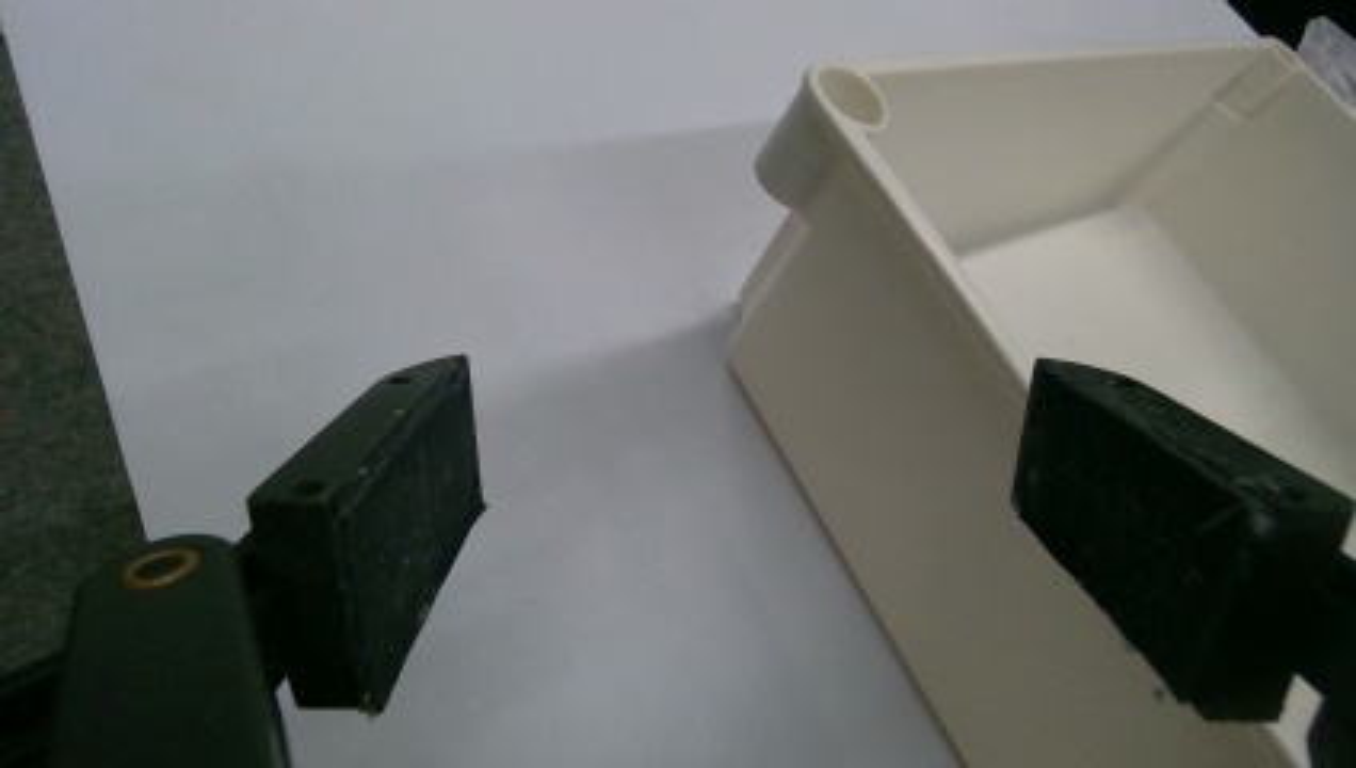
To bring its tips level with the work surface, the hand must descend 6.4 cm.
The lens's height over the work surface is 15.6 cm.
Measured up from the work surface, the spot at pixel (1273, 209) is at 3.9 cm.
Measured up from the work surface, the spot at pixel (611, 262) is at 0.0 cm.
